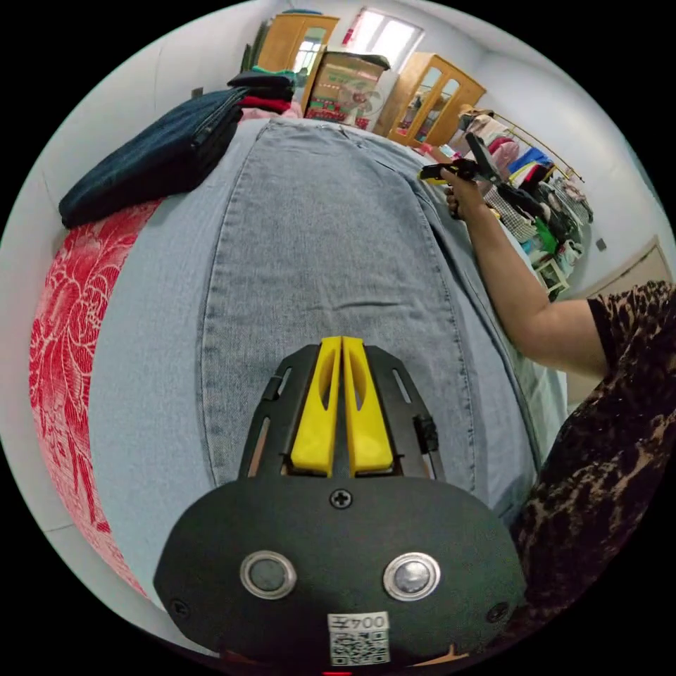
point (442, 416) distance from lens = 7.1 in
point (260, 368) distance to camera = 5.9 in
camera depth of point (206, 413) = 5.0 in
